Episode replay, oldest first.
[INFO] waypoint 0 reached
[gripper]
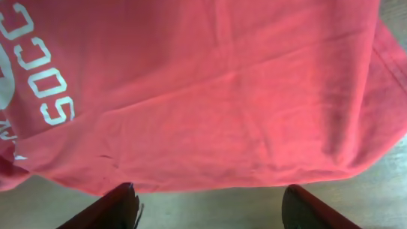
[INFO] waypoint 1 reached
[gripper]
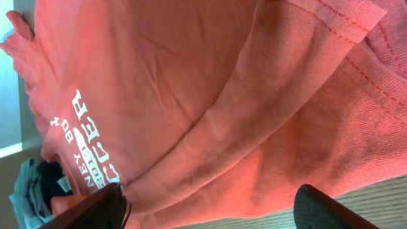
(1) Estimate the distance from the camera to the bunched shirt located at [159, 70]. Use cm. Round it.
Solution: 21
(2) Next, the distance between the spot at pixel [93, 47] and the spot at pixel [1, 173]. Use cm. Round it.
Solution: 98
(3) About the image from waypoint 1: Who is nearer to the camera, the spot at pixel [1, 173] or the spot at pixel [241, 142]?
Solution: spot at pixel [241, 142]
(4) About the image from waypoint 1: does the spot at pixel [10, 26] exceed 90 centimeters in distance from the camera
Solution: no
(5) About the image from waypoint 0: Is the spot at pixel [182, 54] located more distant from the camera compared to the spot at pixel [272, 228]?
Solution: no
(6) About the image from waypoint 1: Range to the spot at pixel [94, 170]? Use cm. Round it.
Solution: 43
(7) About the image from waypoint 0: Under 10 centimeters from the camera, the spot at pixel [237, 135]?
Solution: no
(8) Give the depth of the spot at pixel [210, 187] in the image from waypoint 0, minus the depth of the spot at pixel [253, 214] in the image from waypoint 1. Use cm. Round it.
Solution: 10
